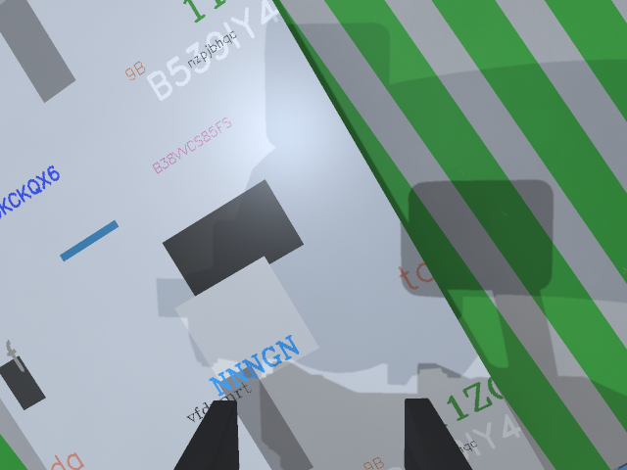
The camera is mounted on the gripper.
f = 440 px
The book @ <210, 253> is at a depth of 6.2 in.
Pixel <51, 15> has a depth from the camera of 6.0 in.
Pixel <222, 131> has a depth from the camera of 6.0 in.
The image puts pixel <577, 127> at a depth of 6.4 in.
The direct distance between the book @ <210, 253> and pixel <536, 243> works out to 4.8 in.
